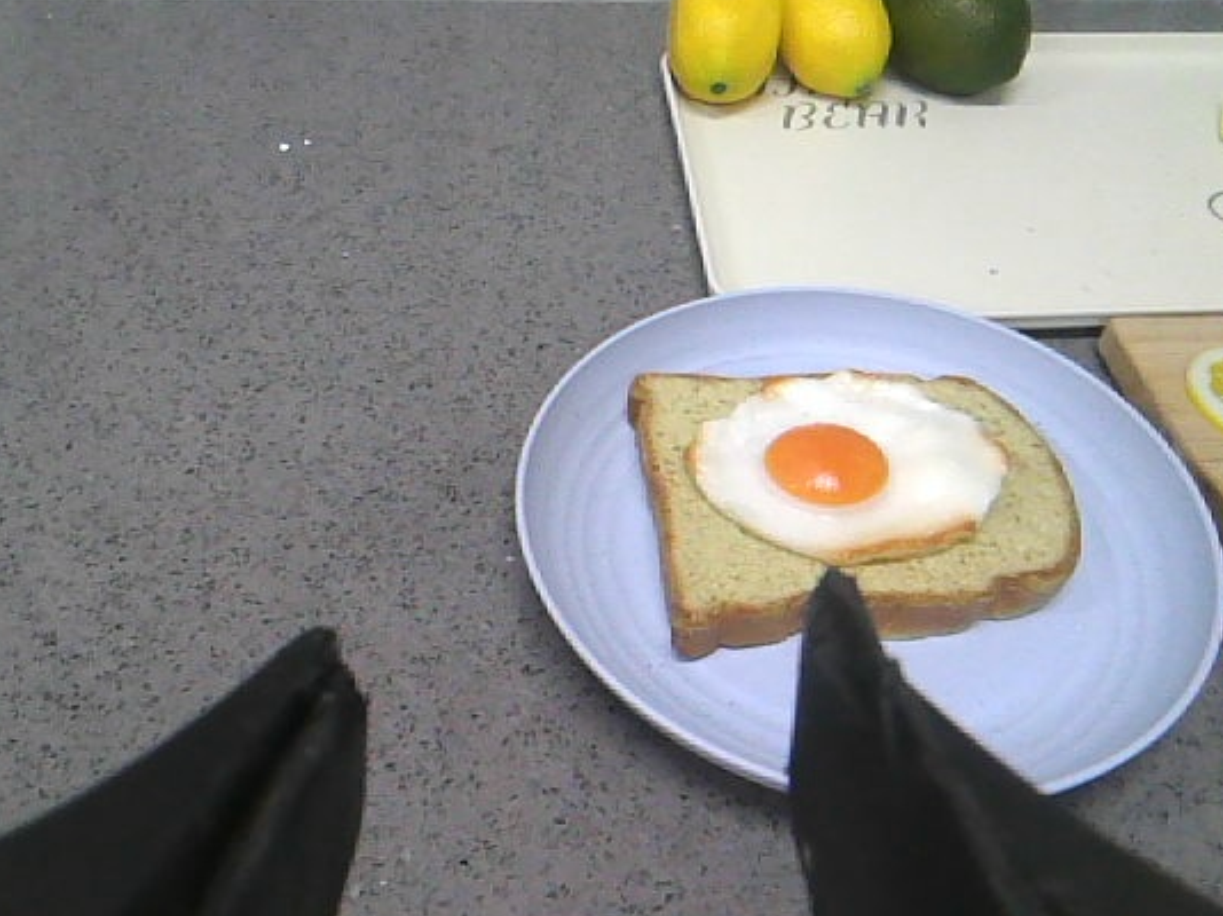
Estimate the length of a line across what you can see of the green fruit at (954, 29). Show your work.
Actual size ≈ 6.9 cm
Edge pixels: (894, 29), (1029, 29)
Size in pixels = 1029 − 894 = 135 px
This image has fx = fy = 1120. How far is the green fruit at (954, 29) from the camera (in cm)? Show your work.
Distance from the camera = focal length × actual size / size in pixels = 1120 × 6.9 / 135 = 57.2 cm
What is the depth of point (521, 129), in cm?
60.1
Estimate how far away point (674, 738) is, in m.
0.31
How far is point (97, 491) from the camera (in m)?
0.41
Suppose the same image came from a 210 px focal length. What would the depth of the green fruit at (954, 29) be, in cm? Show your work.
Distance from the camera = focal length × actual size / size in pixels = 210 × 6.9 / 135 = 10.7 cm
